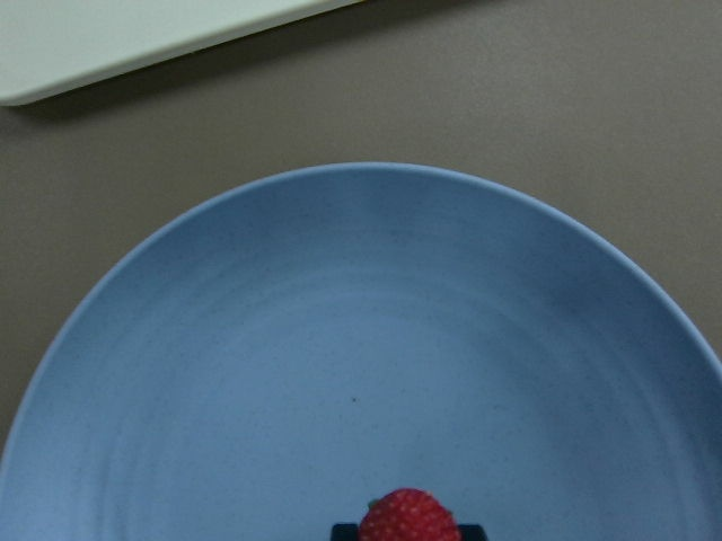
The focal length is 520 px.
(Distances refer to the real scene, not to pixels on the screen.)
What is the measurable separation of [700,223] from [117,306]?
0.197 m

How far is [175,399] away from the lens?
0.181m

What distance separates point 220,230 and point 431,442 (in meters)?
0.099

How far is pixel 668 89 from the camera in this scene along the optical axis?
18.7 cm

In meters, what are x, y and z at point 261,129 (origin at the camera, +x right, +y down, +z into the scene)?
(-0.040, -0.055, 0.205)

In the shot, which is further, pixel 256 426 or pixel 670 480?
pixel 256 426

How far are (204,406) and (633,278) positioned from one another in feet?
0.470

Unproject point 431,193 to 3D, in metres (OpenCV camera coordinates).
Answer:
(0.022, -0.024, 0.165)

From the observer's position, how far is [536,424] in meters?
0.167

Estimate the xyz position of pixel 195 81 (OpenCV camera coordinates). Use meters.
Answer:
(-0.068, -0.076, 0.213)

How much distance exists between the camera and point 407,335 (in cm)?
17.9

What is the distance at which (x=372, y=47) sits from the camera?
20.5 centimetres

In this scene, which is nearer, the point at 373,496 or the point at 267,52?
the point at 373,496

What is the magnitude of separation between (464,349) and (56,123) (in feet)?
0.620

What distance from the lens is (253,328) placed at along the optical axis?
0.602 ft

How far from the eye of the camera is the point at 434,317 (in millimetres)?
178

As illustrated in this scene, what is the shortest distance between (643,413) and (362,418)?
0.285 ft

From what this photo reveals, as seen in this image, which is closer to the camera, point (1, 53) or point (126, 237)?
point (126, 237)

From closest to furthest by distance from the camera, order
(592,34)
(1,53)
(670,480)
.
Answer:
(670,480) → (592,34) → (1,53)

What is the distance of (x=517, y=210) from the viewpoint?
0.521ft

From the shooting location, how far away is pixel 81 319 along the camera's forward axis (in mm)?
167

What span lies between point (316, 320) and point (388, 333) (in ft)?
0.084

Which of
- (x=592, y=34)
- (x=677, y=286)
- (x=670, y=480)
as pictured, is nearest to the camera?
(x=670, y=480)
